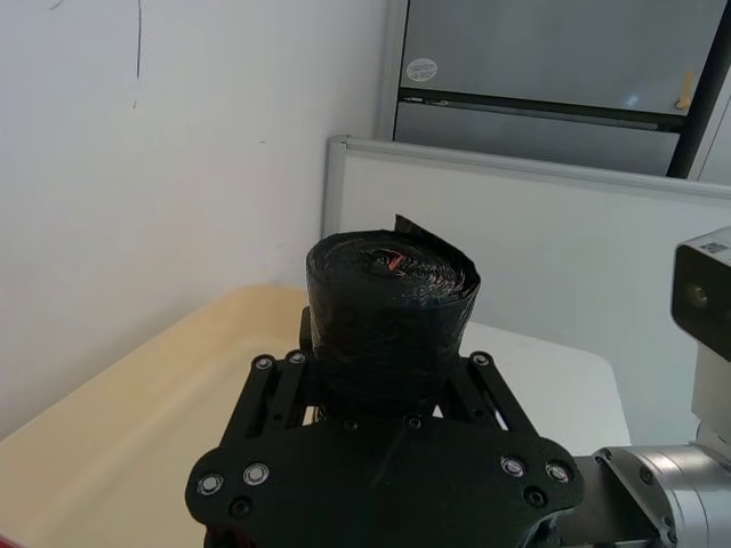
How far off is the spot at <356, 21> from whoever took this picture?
79.4 cm.
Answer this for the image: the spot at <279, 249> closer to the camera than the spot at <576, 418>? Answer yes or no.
No.
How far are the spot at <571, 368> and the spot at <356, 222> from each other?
43.1 cm.
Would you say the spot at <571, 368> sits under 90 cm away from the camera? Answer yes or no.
Yes.
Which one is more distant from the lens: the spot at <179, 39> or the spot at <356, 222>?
The spot at <356, 222>.
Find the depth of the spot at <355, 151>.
77.1 cm.
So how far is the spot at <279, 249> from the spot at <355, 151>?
21.6 cm.
